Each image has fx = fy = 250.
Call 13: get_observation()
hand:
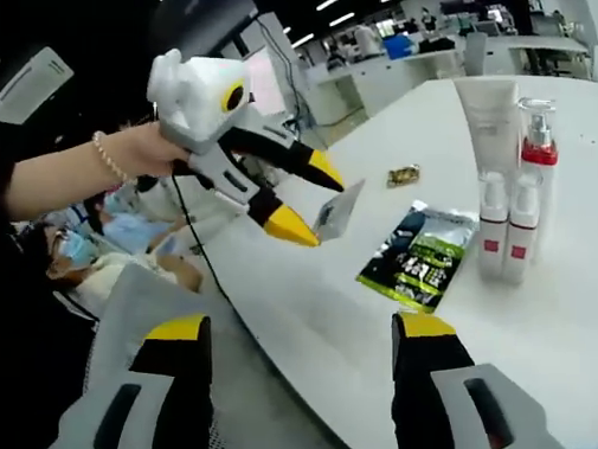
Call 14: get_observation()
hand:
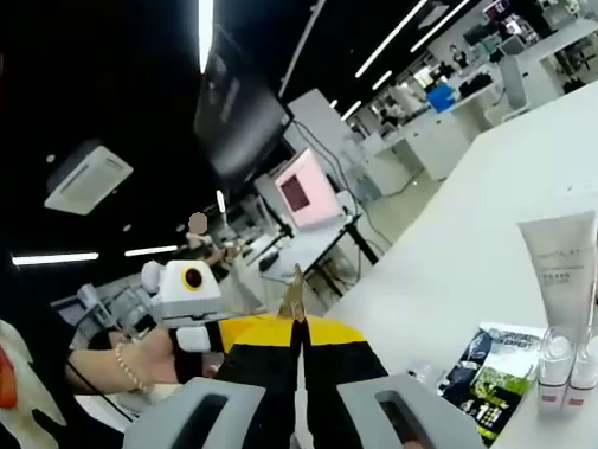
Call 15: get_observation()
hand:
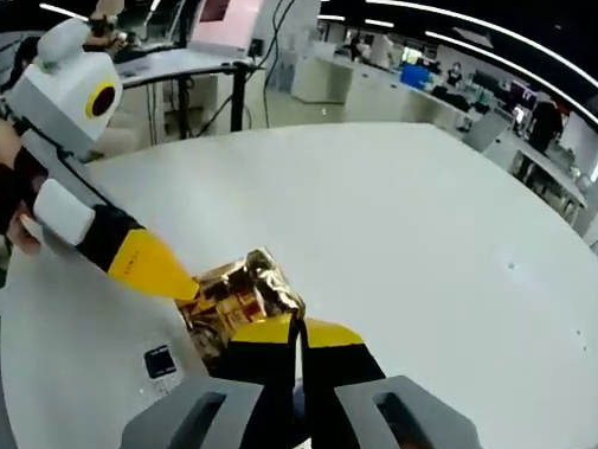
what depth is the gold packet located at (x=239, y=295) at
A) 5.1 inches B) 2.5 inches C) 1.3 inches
A)

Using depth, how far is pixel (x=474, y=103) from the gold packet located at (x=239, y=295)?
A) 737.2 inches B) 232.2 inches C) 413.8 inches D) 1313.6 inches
B)

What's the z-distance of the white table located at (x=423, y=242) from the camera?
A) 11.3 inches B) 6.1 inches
A)

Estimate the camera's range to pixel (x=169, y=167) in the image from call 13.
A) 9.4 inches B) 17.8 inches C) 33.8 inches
A)

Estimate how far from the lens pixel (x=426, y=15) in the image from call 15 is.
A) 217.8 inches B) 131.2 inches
B)

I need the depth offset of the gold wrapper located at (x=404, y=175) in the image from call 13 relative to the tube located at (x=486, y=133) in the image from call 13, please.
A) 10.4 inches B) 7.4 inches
A)

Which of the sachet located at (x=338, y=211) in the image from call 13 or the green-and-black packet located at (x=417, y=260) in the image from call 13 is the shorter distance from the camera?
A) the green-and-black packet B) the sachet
B)

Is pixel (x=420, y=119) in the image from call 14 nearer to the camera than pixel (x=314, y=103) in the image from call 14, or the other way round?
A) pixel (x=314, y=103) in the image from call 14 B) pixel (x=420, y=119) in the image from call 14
B)

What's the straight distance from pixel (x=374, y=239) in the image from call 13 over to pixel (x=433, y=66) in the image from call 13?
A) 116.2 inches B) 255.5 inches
A)

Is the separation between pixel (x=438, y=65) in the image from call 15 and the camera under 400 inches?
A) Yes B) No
A)

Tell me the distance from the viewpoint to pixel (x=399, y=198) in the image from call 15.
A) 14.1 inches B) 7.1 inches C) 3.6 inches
A)

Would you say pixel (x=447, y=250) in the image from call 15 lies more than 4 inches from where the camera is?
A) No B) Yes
B)

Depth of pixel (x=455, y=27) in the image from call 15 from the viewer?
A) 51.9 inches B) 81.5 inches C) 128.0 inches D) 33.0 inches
C)

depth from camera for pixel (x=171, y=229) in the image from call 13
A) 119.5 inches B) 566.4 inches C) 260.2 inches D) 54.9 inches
D)

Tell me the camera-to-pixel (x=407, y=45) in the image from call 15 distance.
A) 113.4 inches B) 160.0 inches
B)

